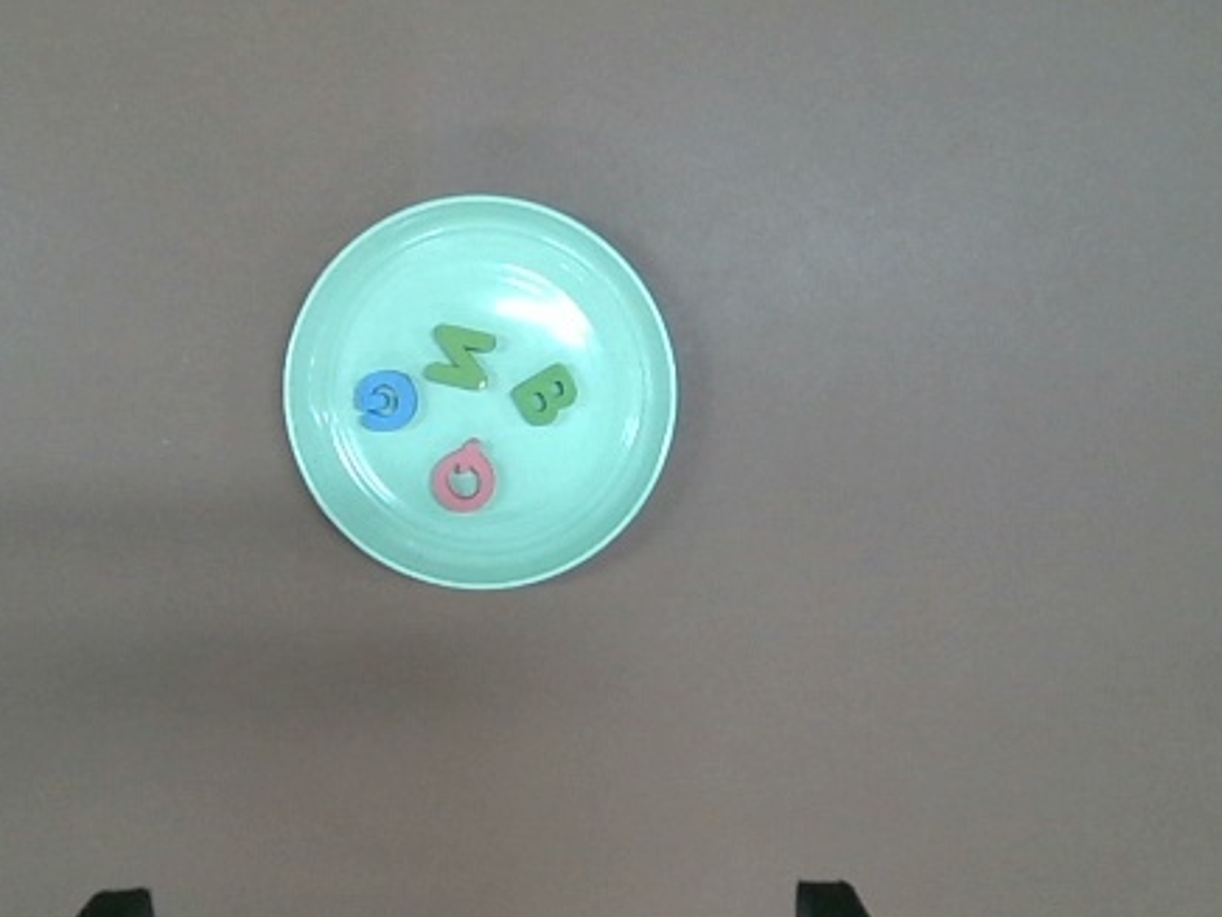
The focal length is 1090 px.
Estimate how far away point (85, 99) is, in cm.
55.6
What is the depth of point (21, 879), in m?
0.616
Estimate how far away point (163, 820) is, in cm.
60.9
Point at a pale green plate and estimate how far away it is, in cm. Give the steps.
Position in the image: (480, 377)
Opposite edges: (284, 392), (674, 392)
Apparent size = 674 - 284 = 390 px
True size: about 19.9 cm
Depth = focal length * true size / apparent size = 1090 * 19.9 / 390 = 55.6 cm
